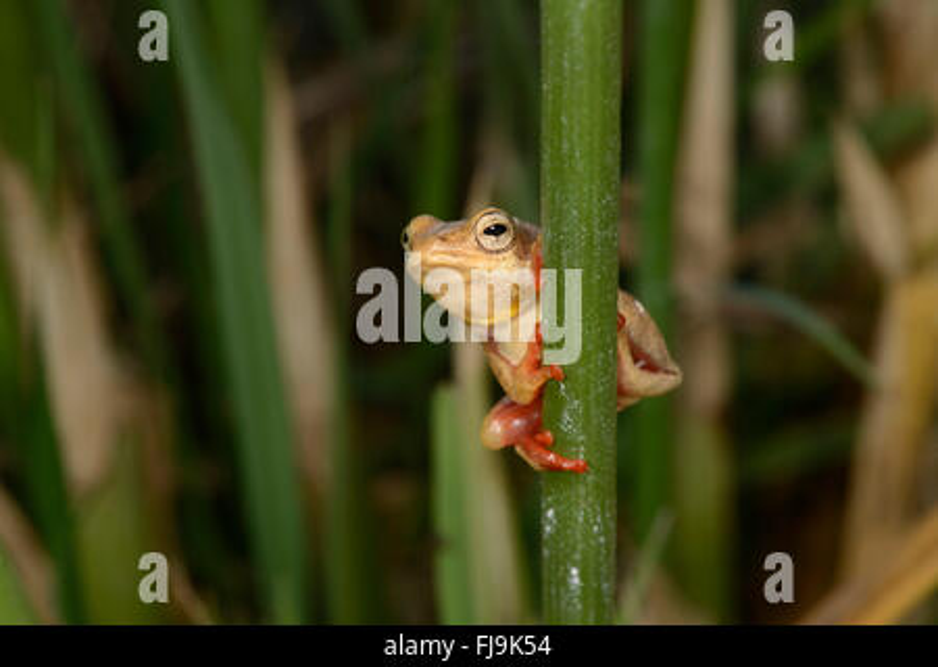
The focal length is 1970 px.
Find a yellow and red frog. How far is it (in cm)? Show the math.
Pixel: (526, 355)
Opposite edges: (422, 215), (620, 409)
Apparent size = √((620 - 422)² + (409 - 215)²) = 277 px
Physical size ≈ 2.0 cm
Depth = focal length × physical size / apparent size = 1970 × 2.0 / 277 = 14.2 cm
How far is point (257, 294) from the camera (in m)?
0.194
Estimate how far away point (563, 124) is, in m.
0.128
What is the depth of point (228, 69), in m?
0.205
